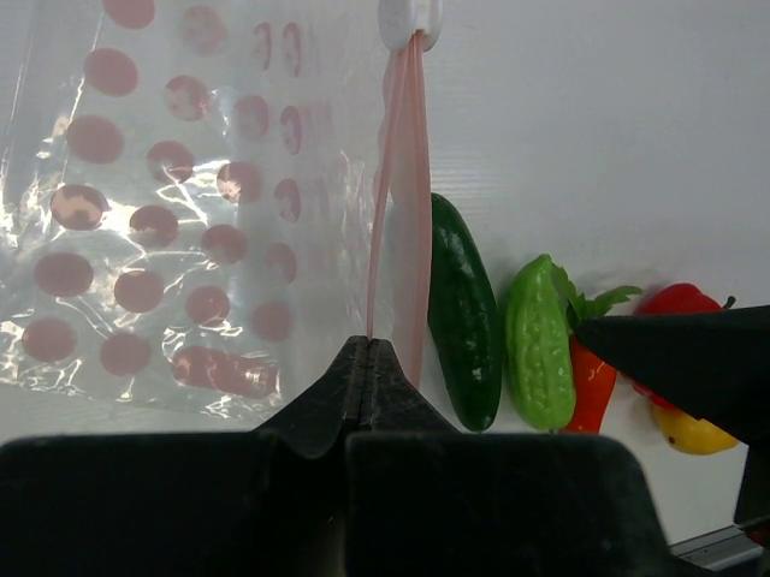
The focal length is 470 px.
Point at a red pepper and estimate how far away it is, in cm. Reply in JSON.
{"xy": [677, 299], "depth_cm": 36.8}
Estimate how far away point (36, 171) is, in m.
0.261
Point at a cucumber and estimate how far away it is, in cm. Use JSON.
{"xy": [463, 319], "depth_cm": 30.7}
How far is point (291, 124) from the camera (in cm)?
29.9
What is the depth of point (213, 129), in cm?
28.7
